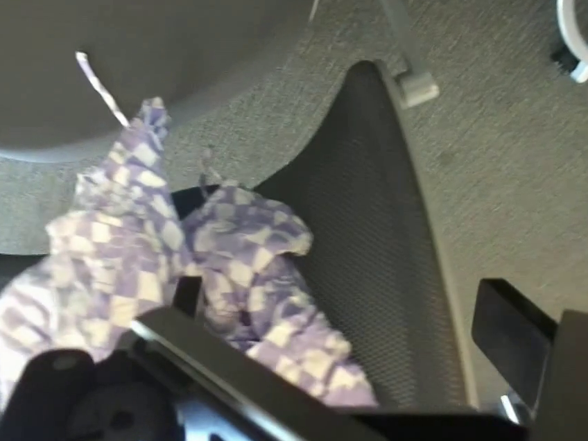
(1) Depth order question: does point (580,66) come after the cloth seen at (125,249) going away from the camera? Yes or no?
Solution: yes
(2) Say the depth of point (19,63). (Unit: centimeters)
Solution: roughly 49.5 centimeters
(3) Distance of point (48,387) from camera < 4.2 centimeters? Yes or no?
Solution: no
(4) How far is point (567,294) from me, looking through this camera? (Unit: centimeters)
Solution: roughly 187.9 centimeters
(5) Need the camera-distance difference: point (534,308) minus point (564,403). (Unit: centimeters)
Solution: roughly 5.0 centimeters
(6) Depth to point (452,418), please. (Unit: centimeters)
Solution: roughly 9.5 centimeters
